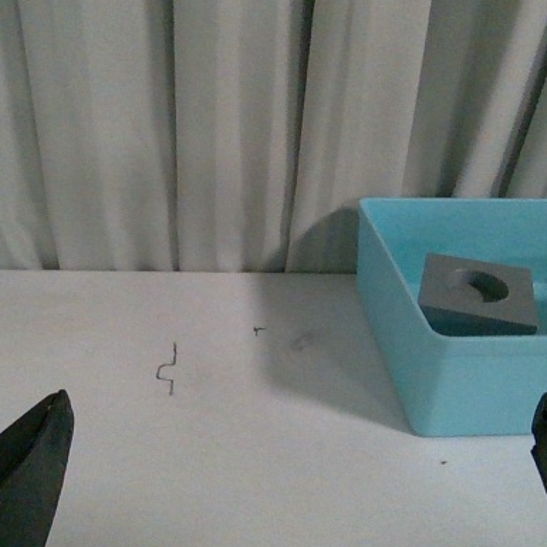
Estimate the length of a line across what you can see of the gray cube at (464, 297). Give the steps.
Actual size ≈ 8.8 cm
Opposite edges: (420, 291), (536, 308)
Apparent size = √((536 - 420)² + (308 - 291)²) = 117 px
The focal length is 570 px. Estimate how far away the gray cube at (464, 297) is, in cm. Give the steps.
Distance from the camera = focal length × actual size / apparent size = 570 × 8.8 / 117 = 42.9 cm
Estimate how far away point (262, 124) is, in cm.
54.0
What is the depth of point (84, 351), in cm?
52.2
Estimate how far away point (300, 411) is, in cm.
46.0
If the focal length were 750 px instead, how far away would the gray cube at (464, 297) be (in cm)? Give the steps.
Distance from the camera = focal length × actual size / apparent size = 750 × 8.8 / 117 = 56.4 cm
